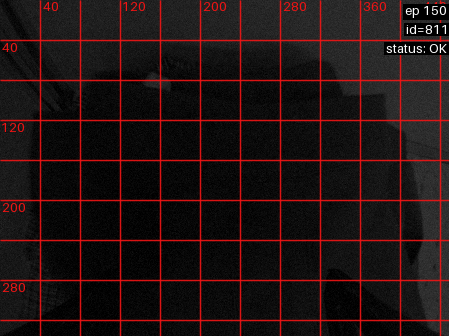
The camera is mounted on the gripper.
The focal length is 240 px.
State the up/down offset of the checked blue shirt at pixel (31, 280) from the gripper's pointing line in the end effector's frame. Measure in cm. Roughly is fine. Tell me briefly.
Moving 4 centimeters down aligns it.
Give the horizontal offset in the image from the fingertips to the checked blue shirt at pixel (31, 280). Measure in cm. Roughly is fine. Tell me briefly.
Estimate: 14 centimeters left.
